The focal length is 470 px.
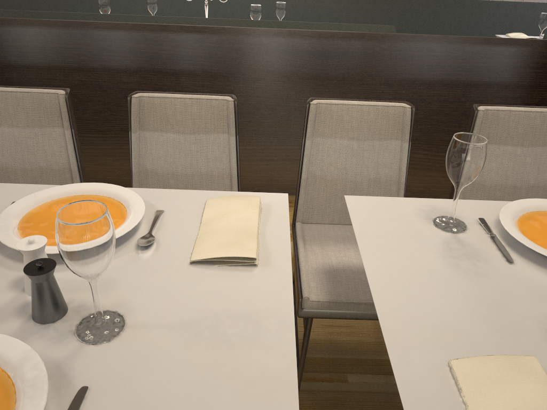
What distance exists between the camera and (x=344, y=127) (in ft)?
5.27

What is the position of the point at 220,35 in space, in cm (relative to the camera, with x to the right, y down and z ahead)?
(-28, -79, 250)

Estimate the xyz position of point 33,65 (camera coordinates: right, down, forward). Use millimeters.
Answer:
(-1304, -648, 2571)

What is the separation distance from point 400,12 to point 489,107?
10.7 ft

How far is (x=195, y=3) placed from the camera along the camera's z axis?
4.47 meters

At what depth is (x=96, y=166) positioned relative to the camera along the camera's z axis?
284 cm

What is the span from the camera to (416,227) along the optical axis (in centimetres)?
116

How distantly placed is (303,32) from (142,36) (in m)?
0.85

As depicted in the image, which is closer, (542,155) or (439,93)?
(542,155)

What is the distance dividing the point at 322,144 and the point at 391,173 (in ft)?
0.88

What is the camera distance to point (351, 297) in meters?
1.35

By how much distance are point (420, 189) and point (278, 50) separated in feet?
3.97

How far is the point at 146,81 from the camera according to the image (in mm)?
2606

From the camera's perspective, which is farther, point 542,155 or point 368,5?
point 368,5

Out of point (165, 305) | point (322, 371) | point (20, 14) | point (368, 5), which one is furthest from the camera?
point (368, 5)

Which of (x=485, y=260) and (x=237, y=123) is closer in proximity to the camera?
(x=485, y=260)

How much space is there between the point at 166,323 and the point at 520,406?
1.87 feet

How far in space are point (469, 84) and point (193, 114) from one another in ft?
5.63

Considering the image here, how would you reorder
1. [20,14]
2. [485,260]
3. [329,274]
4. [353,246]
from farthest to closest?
[20,14], [353,246], [329,274], [485,260]

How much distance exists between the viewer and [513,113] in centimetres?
160

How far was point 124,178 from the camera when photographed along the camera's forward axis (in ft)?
9.42

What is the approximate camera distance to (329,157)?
164 cm

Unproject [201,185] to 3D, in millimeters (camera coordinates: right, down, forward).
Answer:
(-256, 1, 1676)
